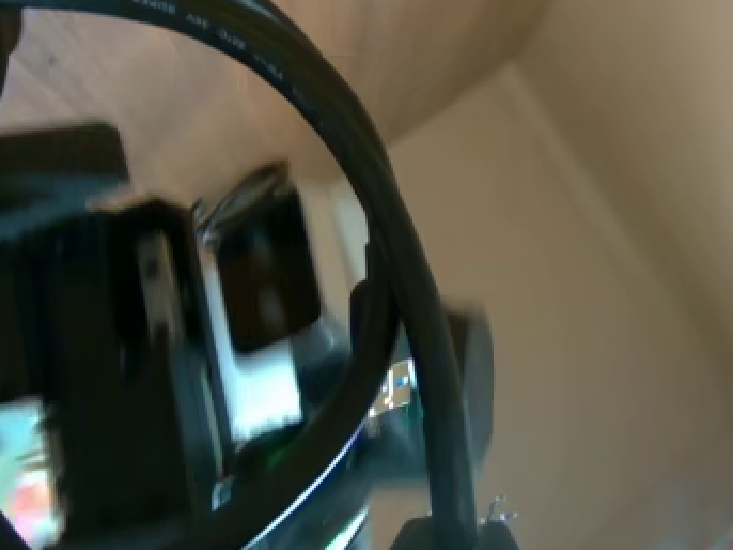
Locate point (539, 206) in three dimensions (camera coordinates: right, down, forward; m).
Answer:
(0.261, -0.103, 1.023)

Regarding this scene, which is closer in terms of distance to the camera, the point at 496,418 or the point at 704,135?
the point at 704,135

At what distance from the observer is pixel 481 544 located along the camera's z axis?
8.0cm

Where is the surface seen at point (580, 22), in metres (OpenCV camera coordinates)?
(0.253, -0.298, 0.804)

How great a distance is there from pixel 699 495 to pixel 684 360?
0.674 ft

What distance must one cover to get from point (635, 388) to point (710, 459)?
0.165 m

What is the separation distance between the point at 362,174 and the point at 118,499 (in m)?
0.138

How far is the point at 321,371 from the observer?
178 millimetres

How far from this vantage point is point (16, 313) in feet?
0.718

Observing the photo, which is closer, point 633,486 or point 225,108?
point 225,108

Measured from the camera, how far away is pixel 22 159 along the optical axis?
18.7 cm

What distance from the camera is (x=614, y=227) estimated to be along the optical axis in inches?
40.36

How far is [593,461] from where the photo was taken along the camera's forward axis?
977 millimetres

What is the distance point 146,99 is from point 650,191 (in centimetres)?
67.8

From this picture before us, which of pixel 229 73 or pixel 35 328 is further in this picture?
pixel 229 73

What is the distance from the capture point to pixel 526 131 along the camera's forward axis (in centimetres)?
103.5

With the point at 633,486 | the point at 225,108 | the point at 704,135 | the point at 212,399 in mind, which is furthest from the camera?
the point at 633,486

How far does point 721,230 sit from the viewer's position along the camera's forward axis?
0.793m

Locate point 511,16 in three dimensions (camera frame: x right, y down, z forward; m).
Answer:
(0.163, -0.287, 0.768)

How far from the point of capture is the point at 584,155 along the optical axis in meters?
0.988

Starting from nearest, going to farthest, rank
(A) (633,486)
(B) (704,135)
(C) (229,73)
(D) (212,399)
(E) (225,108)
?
(D) (212,399)
(C) (229,73)
(E) (225,108)
(B) (704,135)
(A) (633,486)

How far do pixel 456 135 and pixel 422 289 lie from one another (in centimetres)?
96.5

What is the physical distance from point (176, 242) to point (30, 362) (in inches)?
2.12
